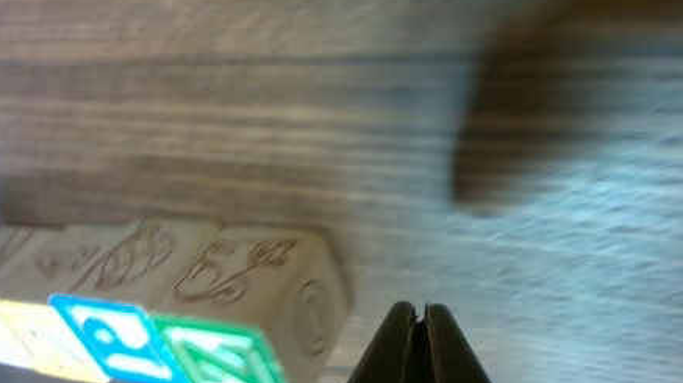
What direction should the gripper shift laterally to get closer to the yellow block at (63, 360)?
left

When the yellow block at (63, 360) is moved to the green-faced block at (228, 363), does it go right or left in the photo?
right

